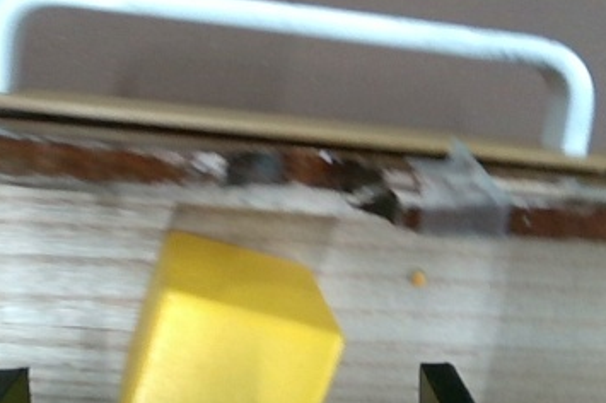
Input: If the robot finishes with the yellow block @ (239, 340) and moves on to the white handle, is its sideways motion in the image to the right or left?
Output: right
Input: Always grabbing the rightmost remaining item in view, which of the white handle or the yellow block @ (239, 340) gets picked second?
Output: the yellow block
